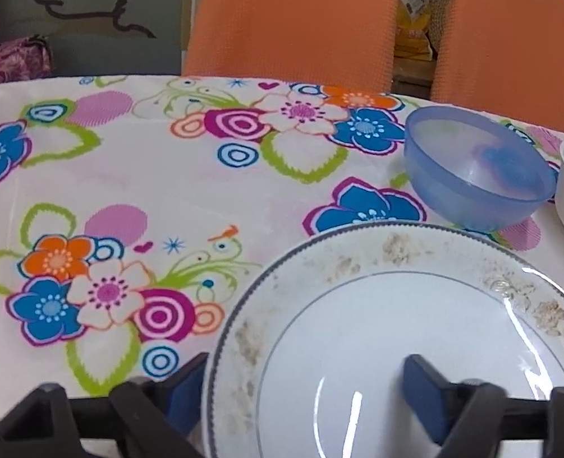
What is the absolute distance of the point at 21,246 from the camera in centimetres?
19.4

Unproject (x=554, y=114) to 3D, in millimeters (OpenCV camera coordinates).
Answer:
(587, -267, 751)

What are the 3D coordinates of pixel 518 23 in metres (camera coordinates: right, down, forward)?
(0.466, -0.435, 0.679)

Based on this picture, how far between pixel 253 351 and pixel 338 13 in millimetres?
681

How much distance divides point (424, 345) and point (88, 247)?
168 mm

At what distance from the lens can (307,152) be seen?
276 mm

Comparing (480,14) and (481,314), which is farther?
(480,14)

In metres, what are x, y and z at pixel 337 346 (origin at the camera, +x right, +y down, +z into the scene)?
(0.021, 0.045, 0.156)

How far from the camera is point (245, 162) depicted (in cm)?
26.3

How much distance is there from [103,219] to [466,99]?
74.4cm

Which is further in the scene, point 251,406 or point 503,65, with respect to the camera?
point 503,65

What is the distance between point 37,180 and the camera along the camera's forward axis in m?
0.23

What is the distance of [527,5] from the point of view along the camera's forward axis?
2.177 ft

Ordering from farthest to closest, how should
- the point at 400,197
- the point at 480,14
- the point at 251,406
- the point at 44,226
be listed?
the point at 480,14, the point at 400,197, the point at 44,226, the point at 251,406

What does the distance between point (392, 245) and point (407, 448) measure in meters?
0.09

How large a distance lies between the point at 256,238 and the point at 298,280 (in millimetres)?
60

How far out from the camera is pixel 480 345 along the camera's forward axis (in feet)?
0.53

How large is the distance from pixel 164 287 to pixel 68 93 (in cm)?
23.9

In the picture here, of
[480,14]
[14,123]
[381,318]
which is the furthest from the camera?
[480,14]

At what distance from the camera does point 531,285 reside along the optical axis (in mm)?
164

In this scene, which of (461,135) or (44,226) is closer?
(44,226)

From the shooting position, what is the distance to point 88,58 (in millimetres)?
1228

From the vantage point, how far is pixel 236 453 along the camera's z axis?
116 mm
